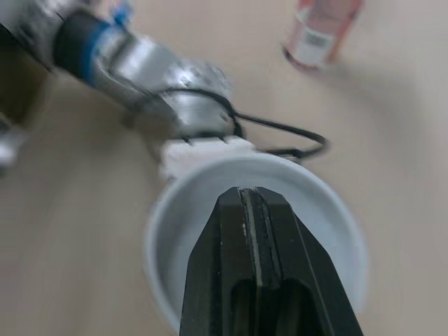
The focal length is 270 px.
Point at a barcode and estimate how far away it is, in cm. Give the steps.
Position in the image: (315, 40)
Endpoints: (305, 37), (327, 43)
Size in the image = √((327 - 305)² + (43 - 37)²) = 23 px
Real size ≈ 2.5 cm
Depth = focal length · real size / size in the image = 270 · 2.5 / 23 = 29.3 cm
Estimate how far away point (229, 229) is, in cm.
6.6
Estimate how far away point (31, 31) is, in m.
0.225
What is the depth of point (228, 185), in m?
0.103
